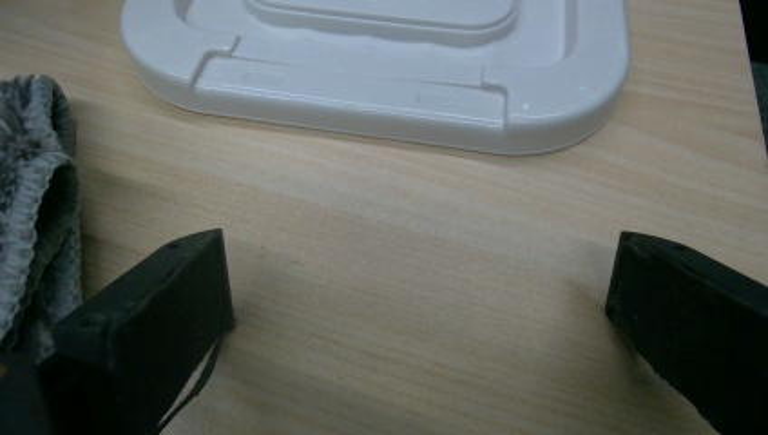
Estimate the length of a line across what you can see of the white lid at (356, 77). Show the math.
Actual span ≈ 14.7 cm
Opposite edges: (142, 77), (624, 77)
Apparent span = 624 - 142 = 482 px
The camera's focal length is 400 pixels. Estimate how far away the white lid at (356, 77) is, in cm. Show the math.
Distance = focal length × actual span / apparent span = 400 × 14.7 / 482 = 12.2 cm
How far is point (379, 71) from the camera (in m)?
0.127
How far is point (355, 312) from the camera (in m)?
0.097
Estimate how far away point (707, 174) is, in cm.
11.4
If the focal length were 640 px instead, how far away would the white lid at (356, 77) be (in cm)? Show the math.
Distance = focal length × actual span / apparent span = 640 × 14.7 / 482 = 19.5 cm
